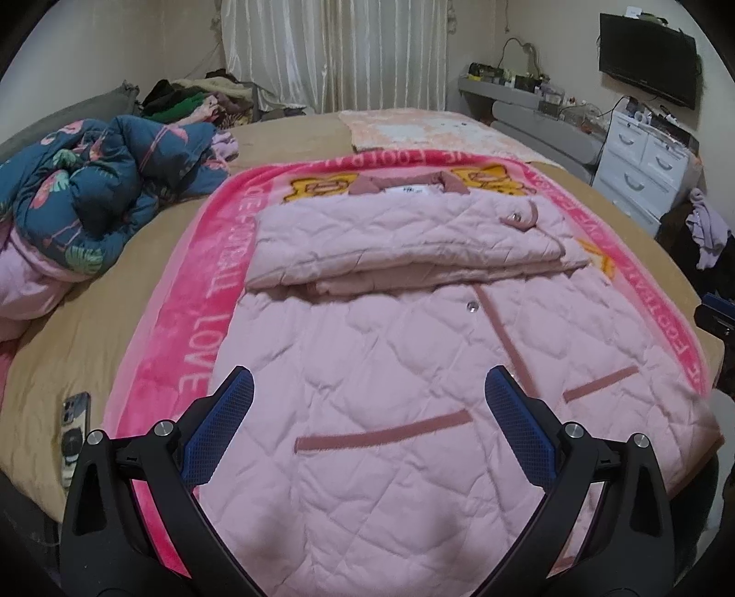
Q1. Camera distance of the surface at (232, 142), in centimetres?
A1. 90.8

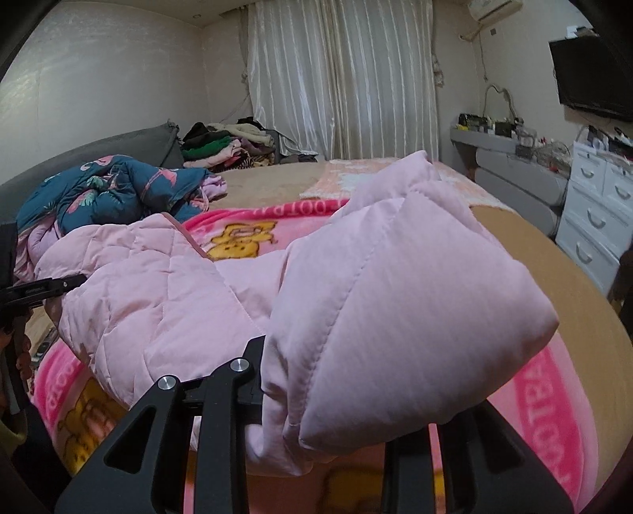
Q2. Camera distance of the surface at (328, 306), in centimetres?
A2. 6.3

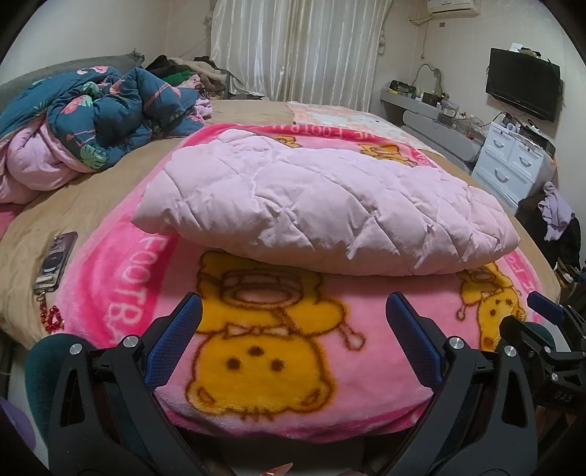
Q3. Camera distance of the surface at (315, 207), in centimetres?
A3. 22.8

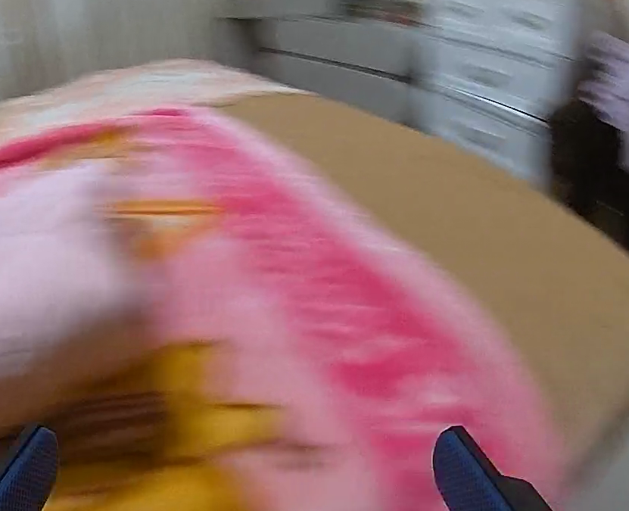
Q4. Camera distance of the surface at (178, 29), in centimetres?
A4. 267.1

